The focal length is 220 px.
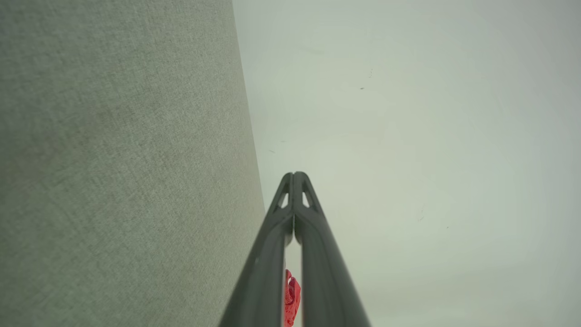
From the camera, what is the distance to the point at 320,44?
435 mm

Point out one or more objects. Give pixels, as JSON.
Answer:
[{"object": "garment", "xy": [292, 297]}]

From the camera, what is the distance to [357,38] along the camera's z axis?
42.6cm

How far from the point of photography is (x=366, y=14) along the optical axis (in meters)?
0.41

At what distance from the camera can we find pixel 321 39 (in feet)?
1.41

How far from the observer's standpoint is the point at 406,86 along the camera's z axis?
0.47 meters

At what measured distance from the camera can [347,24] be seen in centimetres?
41.1
